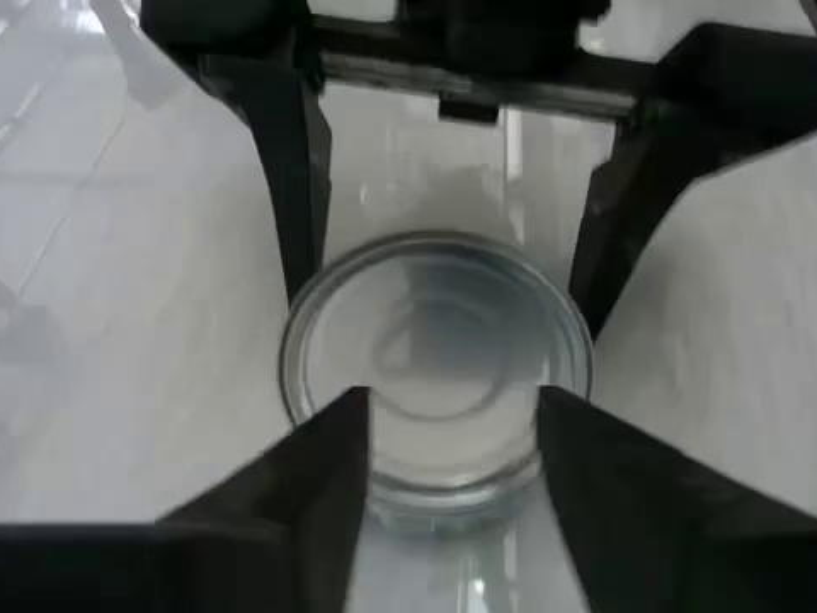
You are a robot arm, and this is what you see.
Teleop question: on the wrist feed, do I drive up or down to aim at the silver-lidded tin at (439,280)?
The answer is up.
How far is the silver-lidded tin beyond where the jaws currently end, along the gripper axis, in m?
0.053 metres along the approach axis.
